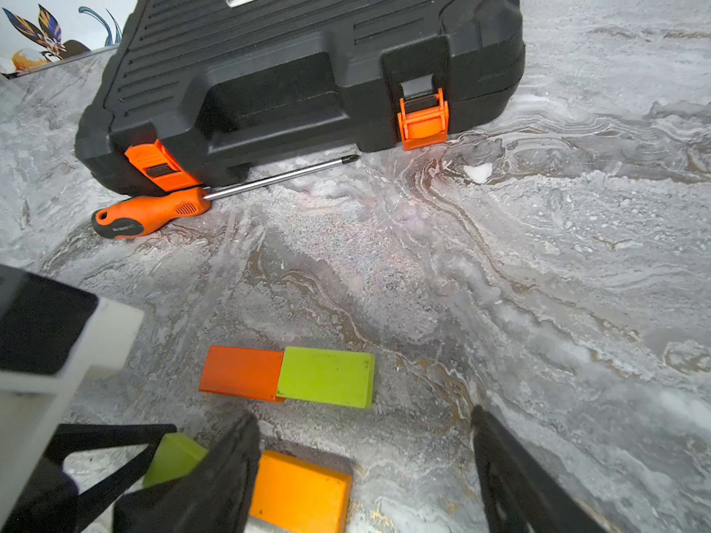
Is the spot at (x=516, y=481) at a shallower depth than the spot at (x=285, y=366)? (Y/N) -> Y
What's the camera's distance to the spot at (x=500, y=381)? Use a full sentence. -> The spot at (x=500, y=381) is at a depth of 17.6cm.
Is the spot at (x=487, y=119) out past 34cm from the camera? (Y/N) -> N
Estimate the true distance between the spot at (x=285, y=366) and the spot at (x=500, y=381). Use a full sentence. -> The distance separating the spot at (x=285, y=366) and the spot at (x=500, y=381) is roughly 13.6cm.
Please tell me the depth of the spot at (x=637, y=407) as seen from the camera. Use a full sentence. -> Looking through the camera, the spot at (x=637, y=407) is about 15.4cm away.
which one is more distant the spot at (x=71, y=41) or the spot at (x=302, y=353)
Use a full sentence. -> Comparing the spot at (x=302, y=353) and the spot at (x=71, y=41), the more distant object is the spot at (x=71, y=41).
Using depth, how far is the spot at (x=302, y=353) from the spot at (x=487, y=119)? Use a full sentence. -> Measured point to point, the spot at (x=302, y=353) and the spot at (x=487, y=119) are 21.9cm apart.
